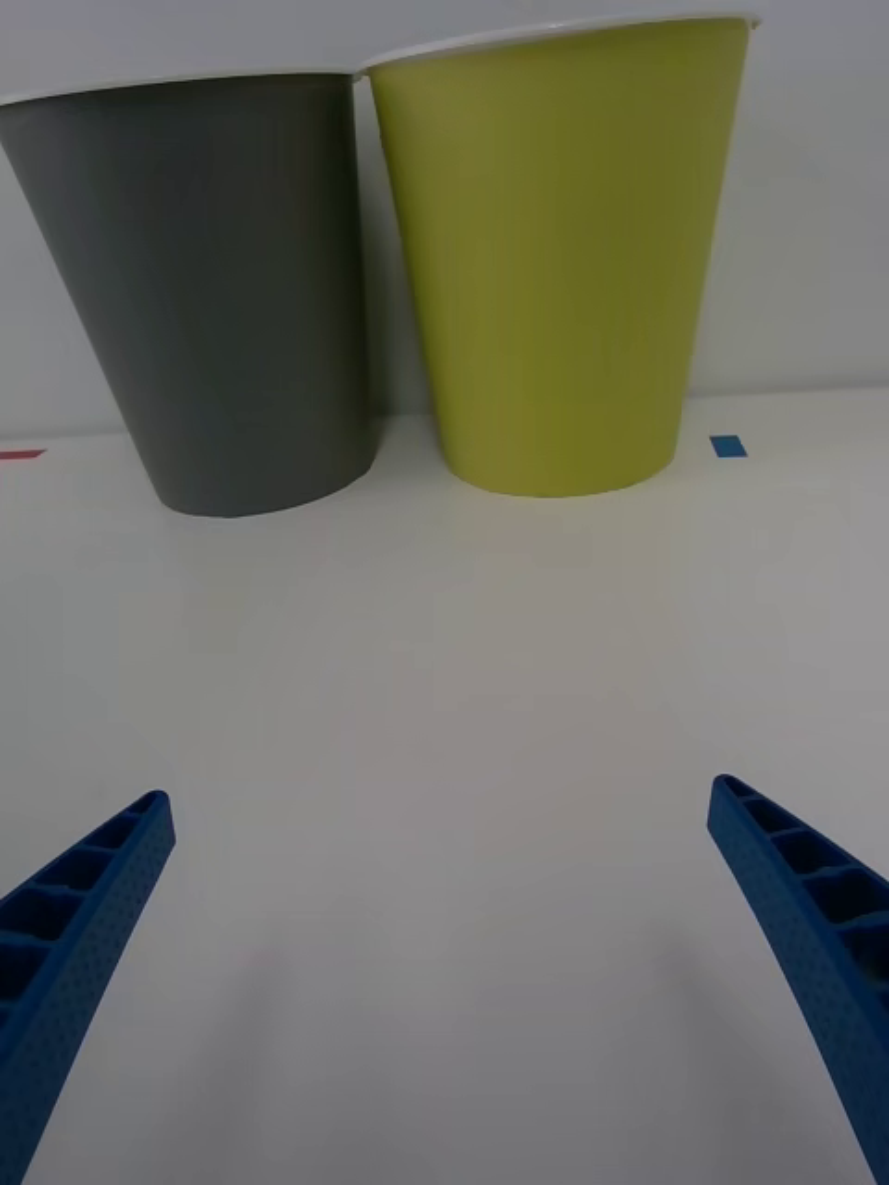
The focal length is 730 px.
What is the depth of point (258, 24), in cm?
45.6
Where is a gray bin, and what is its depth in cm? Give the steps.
Location: (217, 269)
Edge pixels: (174, 82), (202, 513)
Size in the image = √((202 − 174)² + (513 − 82)²) = 432 px
Actual size ≈ 23.0 cm
Depth = focal length × actual size ÷ size in the image = 730 × 23.0 ÷ 432 = 38.9 cm
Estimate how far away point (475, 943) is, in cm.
20.8
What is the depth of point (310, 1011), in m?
0.20
